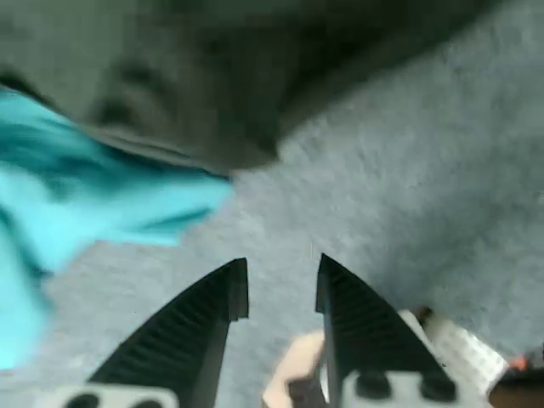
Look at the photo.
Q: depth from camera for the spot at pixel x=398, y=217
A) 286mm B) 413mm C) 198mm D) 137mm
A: C
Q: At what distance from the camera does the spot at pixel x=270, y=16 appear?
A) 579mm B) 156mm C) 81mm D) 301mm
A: B
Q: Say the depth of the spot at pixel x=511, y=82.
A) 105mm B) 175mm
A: B
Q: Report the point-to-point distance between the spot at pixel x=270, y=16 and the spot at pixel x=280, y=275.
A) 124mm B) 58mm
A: A
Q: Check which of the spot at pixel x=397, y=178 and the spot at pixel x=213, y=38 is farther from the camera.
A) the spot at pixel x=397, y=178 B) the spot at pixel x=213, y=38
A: A
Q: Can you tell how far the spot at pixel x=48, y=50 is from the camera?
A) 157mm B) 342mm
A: A
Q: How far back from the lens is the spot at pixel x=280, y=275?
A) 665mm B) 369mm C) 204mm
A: C
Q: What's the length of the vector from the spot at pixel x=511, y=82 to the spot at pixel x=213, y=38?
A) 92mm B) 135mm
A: B
